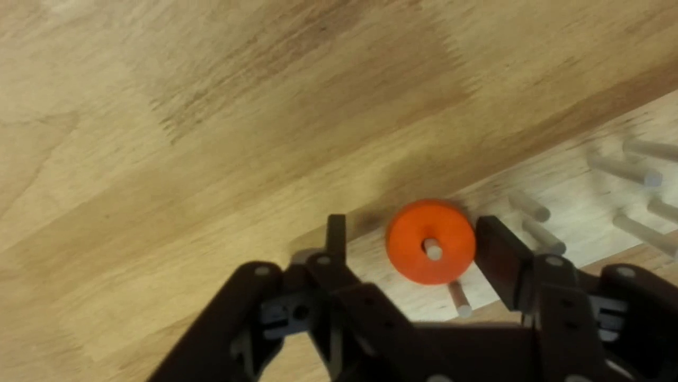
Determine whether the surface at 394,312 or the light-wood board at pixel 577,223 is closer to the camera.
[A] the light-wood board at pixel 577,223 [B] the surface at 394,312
B
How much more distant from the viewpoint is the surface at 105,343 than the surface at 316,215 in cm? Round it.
3 centimeters.
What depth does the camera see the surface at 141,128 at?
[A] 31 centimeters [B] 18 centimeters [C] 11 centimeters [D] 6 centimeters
B
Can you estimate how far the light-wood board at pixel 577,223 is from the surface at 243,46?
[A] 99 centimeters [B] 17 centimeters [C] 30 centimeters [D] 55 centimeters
B
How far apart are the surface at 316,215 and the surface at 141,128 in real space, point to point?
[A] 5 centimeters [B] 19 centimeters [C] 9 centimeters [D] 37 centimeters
C
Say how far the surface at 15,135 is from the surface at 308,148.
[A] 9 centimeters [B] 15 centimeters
B
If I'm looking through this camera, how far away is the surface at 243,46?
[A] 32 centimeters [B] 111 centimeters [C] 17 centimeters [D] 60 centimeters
C
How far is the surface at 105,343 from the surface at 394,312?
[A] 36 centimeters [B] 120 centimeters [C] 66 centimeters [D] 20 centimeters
D
